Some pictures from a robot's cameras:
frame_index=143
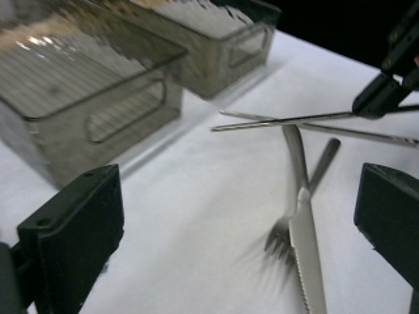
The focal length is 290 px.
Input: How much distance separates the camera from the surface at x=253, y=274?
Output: 20.5 cm
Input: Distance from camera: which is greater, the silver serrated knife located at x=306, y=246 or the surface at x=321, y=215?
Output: the surface at x=321, y=215
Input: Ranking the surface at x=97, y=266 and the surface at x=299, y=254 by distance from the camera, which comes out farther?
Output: the surface at x=299, y=254
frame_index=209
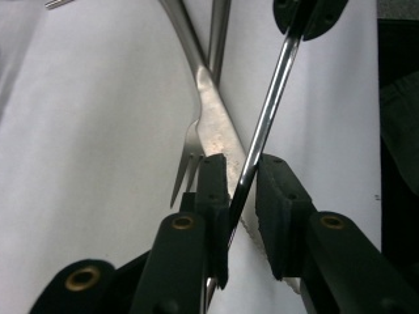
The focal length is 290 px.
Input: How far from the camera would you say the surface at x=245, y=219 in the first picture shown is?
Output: 23.7 cm
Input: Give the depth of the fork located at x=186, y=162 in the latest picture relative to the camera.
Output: 16.6 cm
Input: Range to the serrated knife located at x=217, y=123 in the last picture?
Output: 15.9 cm
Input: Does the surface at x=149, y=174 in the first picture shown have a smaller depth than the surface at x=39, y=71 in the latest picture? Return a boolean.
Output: false
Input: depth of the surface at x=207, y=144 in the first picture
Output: 29.3 cm
